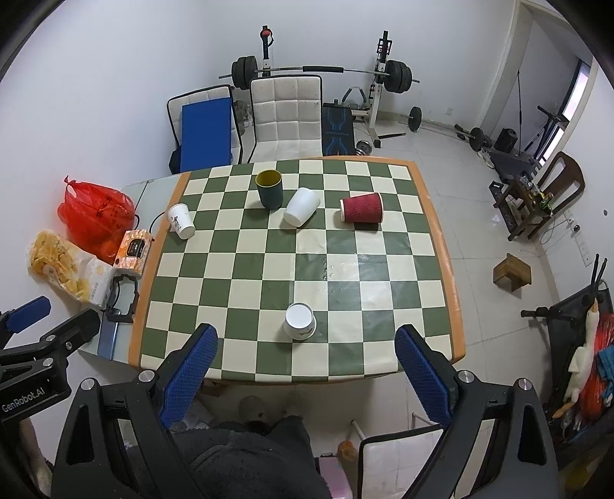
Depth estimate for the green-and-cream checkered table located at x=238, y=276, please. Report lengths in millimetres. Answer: 598 mm
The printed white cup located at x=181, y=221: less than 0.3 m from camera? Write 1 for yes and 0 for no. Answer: 0
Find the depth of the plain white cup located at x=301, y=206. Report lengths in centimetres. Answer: 62.0 cm
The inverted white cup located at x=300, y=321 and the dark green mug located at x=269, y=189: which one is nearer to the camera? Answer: the inverted white cup
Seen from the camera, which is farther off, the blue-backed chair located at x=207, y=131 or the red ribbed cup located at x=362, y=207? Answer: the blue-backed chair
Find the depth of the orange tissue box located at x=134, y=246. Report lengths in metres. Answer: 0.589 m
